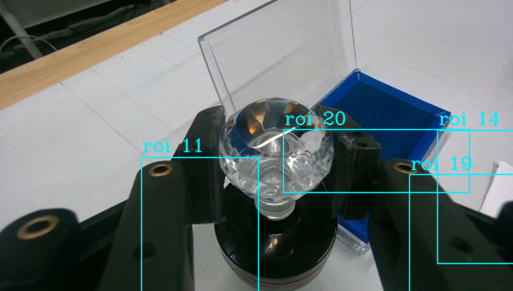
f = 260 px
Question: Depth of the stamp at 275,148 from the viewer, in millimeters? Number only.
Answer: 87

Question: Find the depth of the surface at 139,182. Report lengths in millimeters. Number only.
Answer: 71

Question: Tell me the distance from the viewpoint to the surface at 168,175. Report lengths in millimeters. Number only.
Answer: 75

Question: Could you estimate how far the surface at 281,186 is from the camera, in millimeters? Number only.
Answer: 84

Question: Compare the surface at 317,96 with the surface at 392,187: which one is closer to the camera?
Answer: surface at 392,187

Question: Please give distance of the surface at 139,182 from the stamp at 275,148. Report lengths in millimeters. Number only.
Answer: 42

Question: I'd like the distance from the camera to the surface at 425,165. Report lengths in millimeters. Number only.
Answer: 192

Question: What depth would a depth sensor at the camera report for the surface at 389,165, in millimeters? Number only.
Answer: 77

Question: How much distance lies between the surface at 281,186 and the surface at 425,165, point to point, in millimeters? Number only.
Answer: 159

